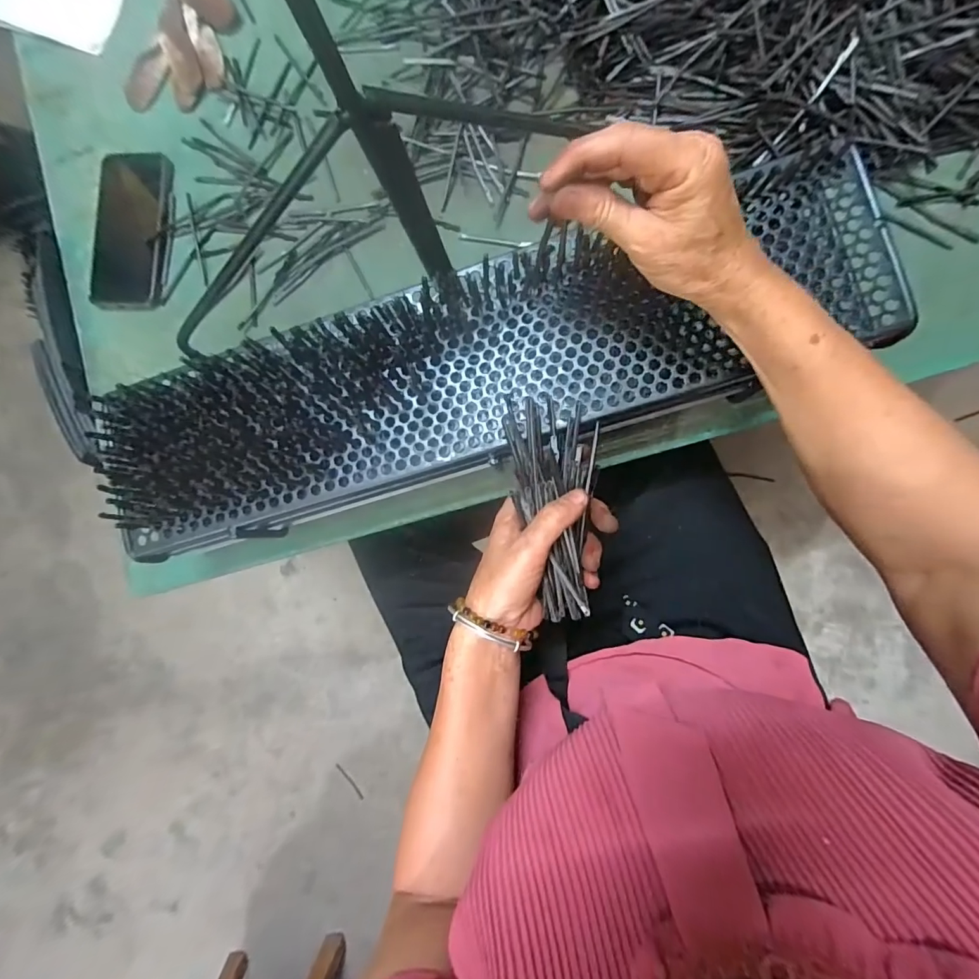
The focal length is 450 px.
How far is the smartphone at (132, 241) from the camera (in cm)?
47.0
